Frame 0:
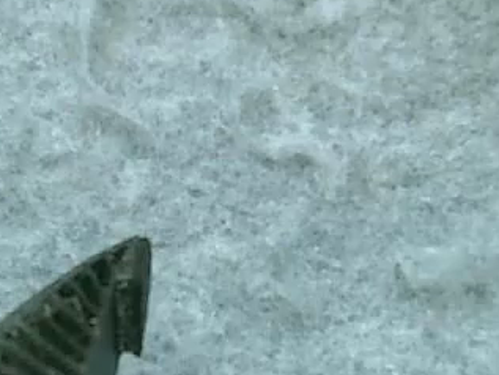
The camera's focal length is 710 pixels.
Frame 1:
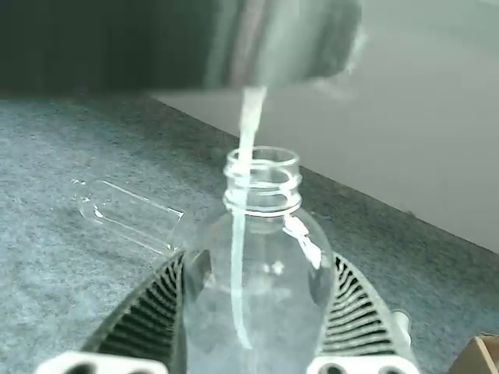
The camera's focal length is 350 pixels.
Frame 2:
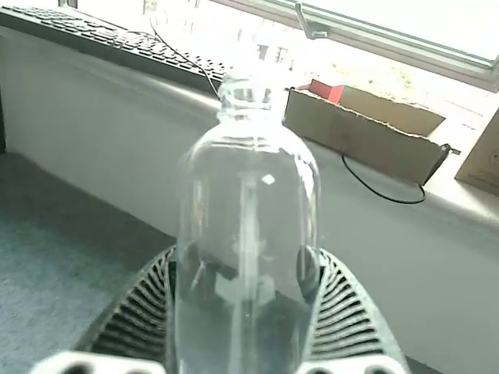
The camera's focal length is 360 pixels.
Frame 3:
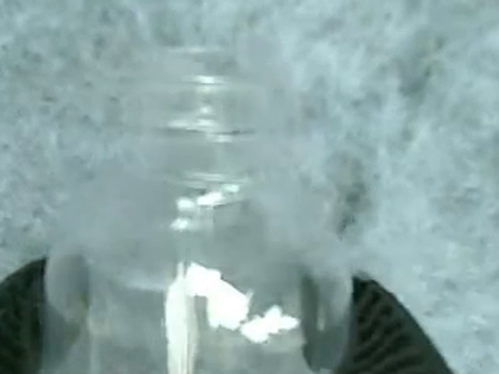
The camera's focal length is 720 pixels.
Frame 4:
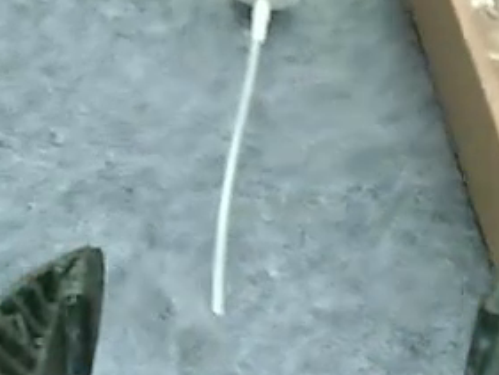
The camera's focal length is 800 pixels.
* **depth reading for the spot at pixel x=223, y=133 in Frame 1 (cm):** 53.6
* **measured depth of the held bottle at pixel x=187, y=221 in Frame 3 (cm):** 10.9
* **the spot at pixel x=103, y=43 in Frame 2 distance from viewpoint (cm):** 54.0
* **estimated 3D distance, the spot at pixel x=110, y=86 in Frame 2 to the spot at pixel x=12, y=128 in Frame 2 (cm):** 31.2
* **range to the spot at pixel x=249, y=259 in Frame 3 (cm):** 11.1
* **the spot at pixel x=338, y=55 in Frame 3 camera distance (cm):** 10.9
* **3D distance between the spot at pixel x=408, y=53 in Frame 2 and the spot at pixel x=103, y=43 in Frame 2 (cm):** 67.9
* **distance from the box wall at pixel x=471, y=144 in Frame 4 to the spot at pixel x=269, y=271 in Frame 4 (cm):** 7.6
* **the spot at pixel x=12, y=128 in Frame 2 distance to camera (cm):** 75.4
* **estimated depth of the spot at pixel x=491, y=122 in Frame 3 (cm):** 11.5
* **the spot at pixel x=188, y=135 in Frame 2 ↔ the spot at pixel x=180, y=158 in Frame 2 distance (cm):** 4.6
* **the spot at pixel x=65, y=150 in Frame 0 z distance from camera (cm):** 13.9
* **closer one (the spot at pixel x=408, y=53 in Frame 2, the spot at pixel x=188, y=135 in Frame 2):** spot at pixel x=188, y=135 in Frame 2
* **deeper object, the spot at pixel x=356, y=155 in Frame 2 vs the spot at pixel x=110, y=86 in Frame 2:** spot at pixel x=110, y=86 in Frame 2
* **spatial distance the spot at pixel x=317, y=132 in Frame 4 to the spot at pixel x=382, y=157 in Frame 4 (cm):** 2.4
